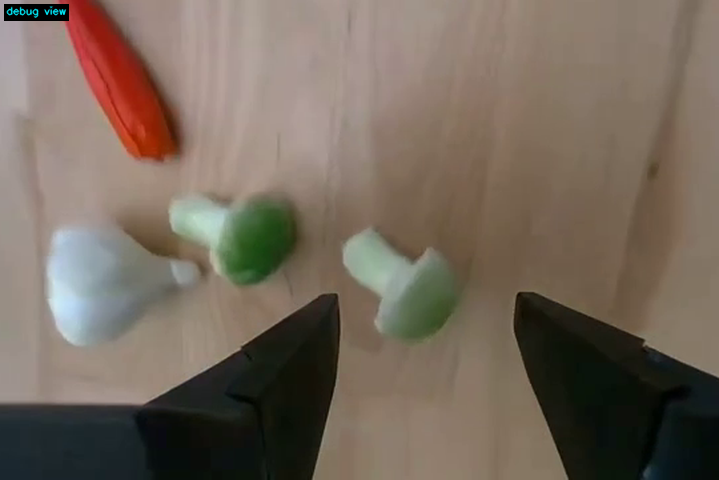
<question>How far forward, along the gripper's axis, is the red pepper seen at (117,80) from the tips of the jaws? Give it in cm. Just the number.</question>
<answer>3</answer>
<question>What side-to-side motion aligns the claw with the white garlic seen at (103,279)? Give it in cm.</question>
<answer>9 left</answer>
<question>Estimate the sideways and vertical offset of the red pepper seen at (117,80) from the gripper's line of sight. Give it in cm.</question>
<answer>8 left; 6 up</answer>
